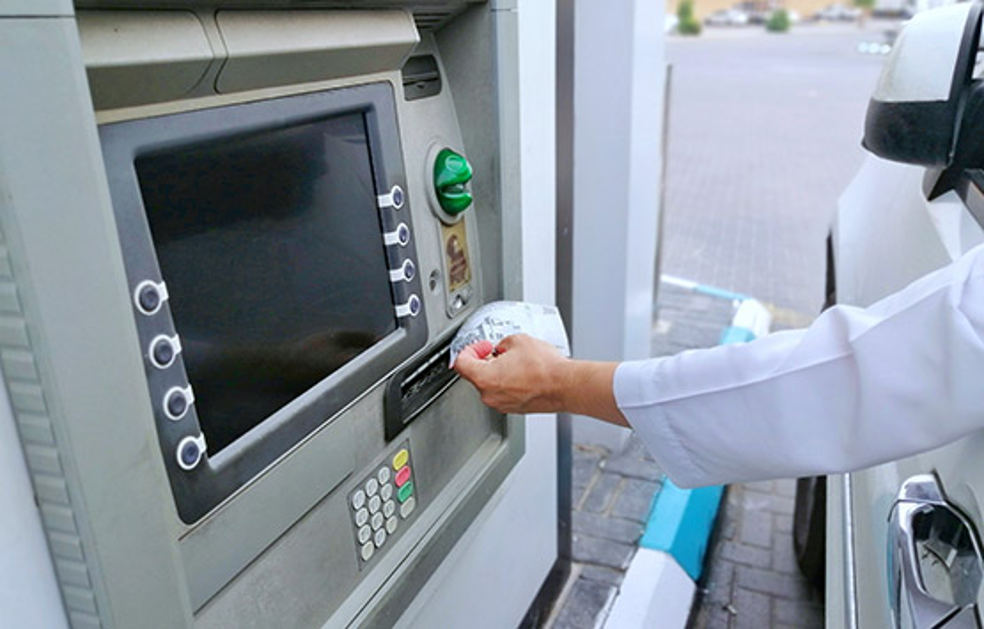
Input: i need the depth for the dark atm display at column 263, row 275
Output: I'd estimate 40.8 inches.
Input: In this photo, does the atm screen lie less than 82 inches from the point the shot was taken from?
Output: yes
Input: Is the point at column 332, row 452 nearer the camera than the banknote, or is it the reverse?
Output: The point at column 332, row 452 is nearer the lens.
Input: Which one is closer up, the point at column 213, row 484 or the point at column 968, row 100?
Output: The point at column 213, row 484, I think.
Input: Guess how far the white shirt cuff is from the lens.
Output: The white shirt cuff sits about 44.9 inches away.
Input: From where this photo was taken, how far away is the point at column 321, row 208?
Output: 43.0 inches from the camera.
